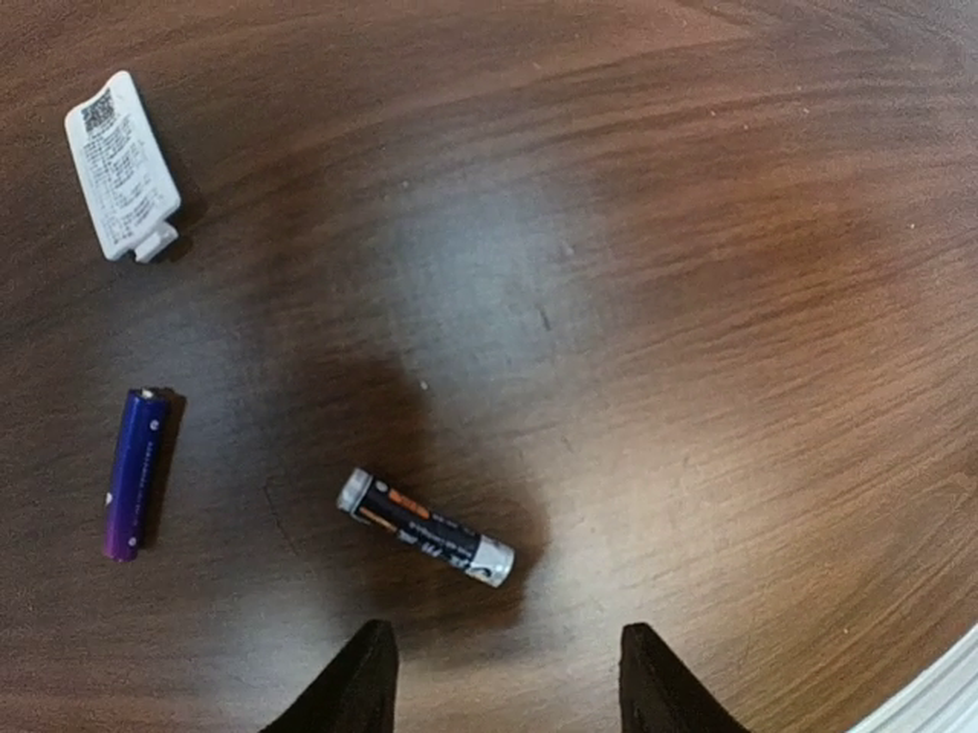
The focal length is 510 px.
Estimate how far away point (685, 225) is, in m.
0.126
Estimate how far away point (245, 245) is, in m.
0.110
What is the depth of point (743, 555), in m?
0.133
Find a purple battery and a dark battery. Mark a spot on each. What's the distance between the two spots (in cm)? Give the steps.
Purple battery: pixel (144, 416), depth ≈ 9.8 cm
Dark battery: pixel (369, 500), depth ≈ 10.7 cm
Gap across the image ≈ 5.6 cm
Depth gap = 10.7 - 9.8 = 0.9 cm
Straight-line distance = √(gap across the image² + depth gap²) = √(5.6² + 0.9²) = 5.7 cm
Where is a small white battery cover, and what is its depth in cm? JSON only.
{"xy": [130, 191], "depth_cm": 9.8}
